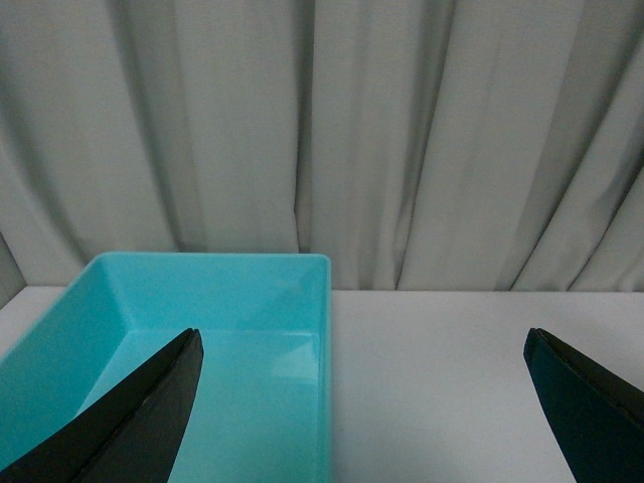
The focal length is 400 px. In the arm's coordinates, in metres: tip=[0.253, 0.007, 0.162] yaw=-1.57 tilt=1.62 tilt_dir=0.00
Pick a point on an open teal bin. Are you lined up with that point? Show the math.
Open teal bin: at (151, 301)
Spot straight below the gripper: below the picture
Error right in the picture ≈ -0.191 m
Error up in the picture ≈ 0.285 m
Picture right, in the arm's axes = (cos(yaw), sin(yaw)) = (cos(-1.57), sin(-1.57)) = (0.001, -1.000)
Picture up, in the arm's axes = (-sin(yaw), cos(yaw)) = (1.000, 0.001)
Move = error right · picture right + error up · picture up = -0.191 · (0.001, -1.000) + 0.285 · (1.000, 0.001) = (0.285, 0.191) m
Target = tip + move = (0.253, 0.007) + (0.285, 0.191) = (0.538, 0.198) m
Distance to move = √(0.285² + 0.191²) = 0.343 m
Lined up (within 0.02 m)? 0.343 ≥ 0.02, so no
